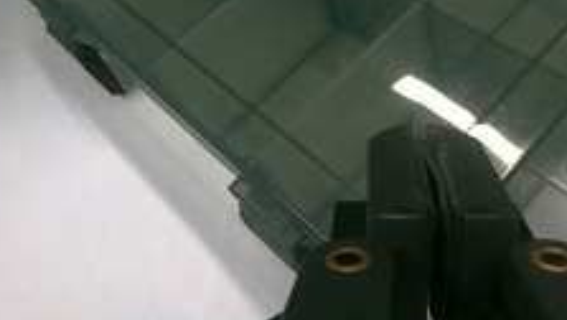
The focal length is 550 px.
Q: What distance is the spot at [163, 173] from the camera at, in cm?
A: 19.7 centimeters, roughly.
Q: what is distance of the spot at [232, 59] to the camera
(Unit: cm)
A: Around 17.9 centimeters.
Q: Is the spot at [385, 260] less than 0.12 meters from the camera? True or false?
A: True
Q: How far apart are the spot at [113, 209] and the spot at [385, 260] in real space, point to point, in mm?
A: Somewhere around 145 millimeters.
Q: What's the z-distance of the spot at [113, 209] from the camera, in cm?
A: Maybe 19.7 centimeters.
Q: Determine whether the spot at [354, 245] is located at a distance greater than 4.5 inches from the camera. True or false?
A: False
